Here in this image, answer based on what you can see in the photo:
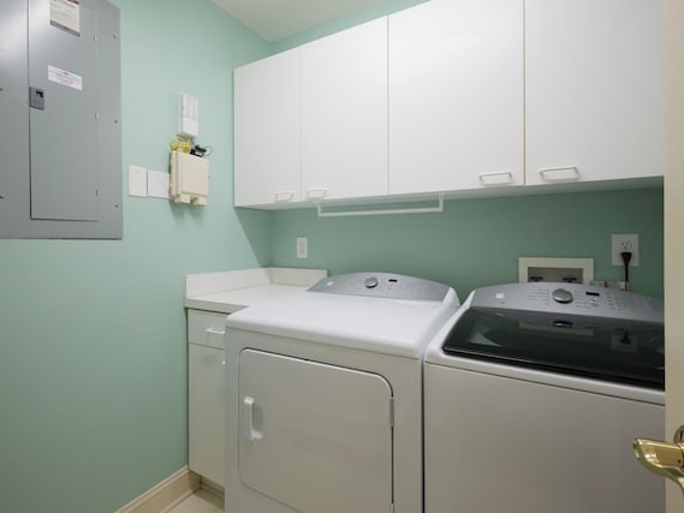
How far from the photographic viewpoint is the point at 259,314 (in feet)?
3.90

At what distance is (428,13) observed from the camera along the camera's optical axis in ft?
4.37

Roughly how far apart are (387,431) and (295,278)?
4.47ft

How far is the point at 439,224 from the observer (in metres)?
1.72

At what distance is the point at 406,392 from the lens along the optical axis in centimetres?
88

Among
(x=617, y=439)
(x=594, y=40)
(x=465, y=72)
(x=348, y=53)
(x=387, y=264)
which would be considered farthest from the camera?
(x=387, y=264)

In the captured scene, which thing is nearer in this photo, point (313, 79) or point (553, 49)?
point (553, 49)

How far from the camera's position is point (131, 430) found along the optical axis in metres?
1.44

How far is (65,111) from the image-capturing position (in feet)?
3.92

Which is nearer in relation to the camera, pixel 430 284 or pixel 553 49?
pixel 553 49

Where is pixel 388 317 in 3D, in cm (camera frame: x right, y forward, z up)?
(16, 113, -21)

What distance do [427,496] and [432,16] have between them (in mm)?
1697

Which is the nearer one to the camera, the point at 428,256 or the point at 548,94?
the point at 548,94

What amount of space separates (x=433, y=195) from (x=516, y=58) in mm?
579

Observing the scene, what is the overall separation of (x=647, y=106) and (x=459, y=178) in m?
0.57

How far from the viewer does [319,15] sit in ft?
6.23

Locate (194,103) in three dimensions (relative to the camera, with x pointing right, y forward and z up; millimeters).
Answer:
(-760, 1638, 782)

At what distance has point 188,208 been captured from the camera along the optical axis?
168 centimetres

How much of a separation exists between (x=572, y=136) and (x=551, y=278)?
25.0 inches

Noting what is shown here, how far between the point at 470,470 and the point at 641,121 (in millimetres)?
1157

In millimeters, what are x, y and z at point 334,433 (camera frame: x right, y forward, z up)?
(-23, 973, -533)

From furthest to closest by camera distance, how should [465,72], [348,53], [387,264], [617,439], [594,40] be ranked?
[387,264]
[348,53]
[465,72]
[594,40]
[617,439]

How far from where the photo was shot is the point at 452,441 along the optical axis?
2.75ft
